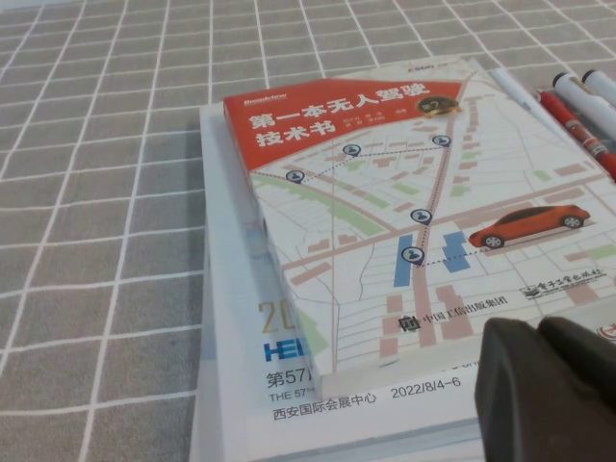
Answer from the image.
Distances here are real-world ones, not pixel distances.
how far is it the spot at pixel (349,317) to the spot at pixel (41,290)
Answer in a sentence.
That's roughly 17.5 cm.

how far is it the spot at pixel (222,75) to the spot at pixel (209,373)
Answer in a sentence.
That's roughly 31.4 cm.

how far is it the spot at pixel (83,174) to the spot at pixel (280,83)
Answer in a sentence.
That's roughly 17.6 cm.

The spot at pixel (280,83) further away than the spot at pixel (209,373)? (Y/N)
Y

Is it the spot at pixel (115,270) or the spot at pixel (349,317) that's farther from the camera? Answer in a sentence.
The farther one is the spot at pixel (115,270).

closer to camera: the spot at pixel (222,75) or the spot at pixel (83,174)? Tell me briefly.
Closer: the spot at pixel (83,174)

